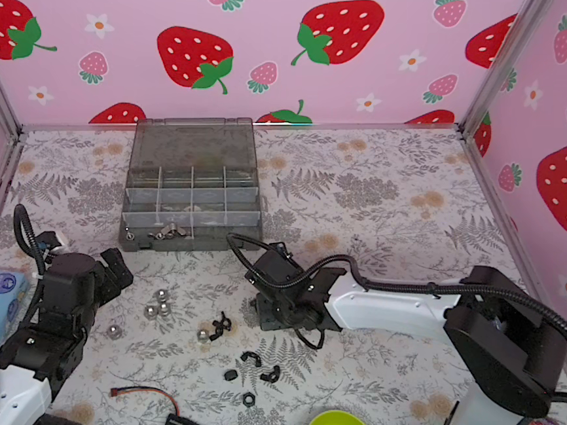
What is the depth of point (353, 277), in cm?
62.3
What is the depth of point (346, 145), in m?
1.21
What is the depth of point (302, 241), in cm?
102.7
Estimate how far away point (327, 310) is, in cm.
63.5
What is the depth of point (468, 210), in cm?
107.6
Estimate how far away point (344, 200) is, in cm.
109.4
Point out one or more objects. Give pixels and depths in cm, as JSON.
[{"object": "grey compartment organizer box", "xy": [195, 186], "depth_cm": 112.1}]
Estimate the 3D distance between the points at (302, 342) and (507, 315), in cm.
33.8
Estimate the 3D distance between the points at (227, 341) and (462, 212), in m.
0.61
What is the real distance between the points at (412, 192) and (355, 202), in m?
0.14
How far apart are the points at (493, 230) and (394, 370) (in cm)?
41.2
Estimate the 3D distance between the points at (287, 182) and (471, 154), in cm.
52.0
